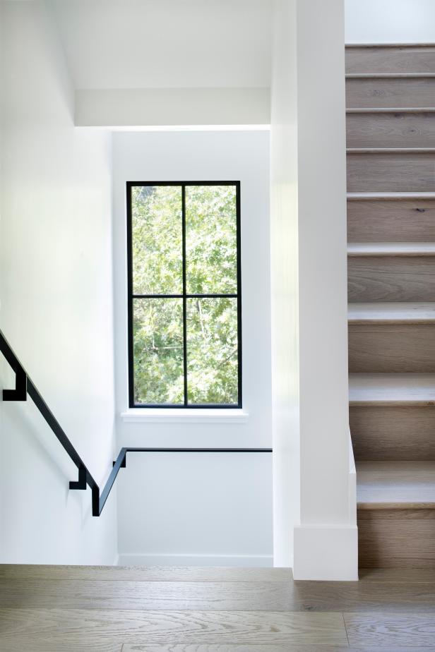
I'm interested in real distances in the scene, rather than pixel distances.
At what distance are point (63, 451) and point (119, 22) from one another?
6.78ft

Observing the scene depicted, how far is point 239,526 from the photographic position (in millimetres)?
4352

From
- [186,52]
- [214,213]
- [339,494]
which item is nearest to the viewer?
[339,494]

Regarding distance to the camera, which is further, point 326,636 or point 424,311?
point 424,311

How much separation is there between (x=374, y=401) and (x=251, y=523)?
3.06m

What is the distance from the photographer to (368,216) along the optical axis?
2248mm

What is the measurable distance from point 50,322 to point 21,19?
124cm

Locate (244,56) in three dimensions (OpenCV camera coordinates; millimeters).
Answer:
(135, -1338, 2709)

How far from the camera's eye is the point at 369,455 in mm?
1684

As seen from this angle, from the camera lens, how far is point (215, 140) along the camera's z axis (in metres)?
4.27

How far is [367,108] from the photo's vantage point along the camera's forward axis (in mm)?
2656

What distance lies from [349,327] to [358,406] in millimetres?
333

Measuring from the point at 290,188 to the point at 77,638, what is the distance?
1.28 metres

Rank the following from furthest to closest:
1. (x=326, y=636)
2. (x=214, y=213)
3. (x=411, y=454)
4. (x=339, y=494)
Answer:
(x=214, y=213), (x=411, y=454), (x=339, y=494), (x=326, y=636)

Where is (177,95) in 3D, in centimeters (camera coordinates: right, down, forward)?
(-21, -121, 287)

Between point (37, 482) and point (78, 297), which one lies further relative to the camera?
point (78, 297)

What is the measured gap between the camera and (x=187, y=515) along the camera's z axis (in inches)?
172

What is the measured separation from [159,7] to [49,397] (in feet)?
6.08

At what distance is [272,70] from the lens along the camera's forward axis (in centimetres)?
259

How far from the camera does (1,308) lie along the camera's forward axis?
1.93 meters

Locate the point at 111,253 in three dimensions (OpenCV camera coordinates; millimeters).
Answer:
(-820, -558, 4219)

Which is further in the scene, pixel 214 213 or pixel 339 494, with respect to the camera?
pixel 214 213

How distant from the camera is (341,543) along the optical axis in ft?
4.50
